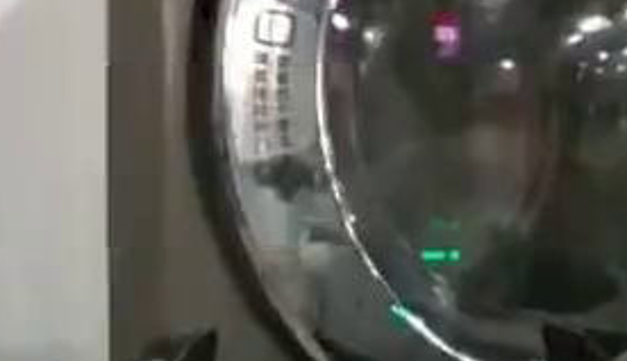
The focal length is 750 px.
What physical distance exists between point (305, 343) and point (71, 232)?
0.81 m

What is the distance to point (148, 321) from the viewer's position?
0.51 meters

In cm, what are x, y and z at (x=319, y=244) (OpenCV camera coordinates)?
(0.4, 4.2, 49.9)

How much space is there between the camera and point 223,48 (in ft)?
1.62

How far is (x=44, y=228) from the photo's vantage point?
1204 mm

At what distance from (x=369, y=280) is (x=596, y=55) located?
26.6 centimetres

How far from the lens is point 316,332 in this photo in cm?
49.6

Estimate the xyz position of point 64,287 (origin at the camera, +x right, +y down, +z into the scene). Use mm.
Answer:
(-392, 168, 1212)

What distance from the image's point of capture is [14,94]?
1.19m

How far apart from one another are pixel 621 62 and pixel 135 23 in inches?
14.77

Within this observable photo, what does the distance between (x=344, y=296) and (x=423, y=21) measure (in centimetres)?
21.7

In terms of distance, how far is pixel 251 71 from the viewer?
0.49 m

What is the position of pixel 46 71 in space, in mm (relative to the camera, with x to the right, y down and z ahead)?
(-420, -173, 1205)

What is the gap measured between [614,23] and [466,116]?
146mm

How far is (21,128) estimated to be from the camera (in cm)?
119.5

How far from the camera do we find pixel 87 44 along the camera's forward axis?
1.22 metres

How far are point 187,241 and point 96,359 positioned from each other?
0.80m

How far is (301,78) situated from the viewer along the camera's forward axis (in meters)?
0.50
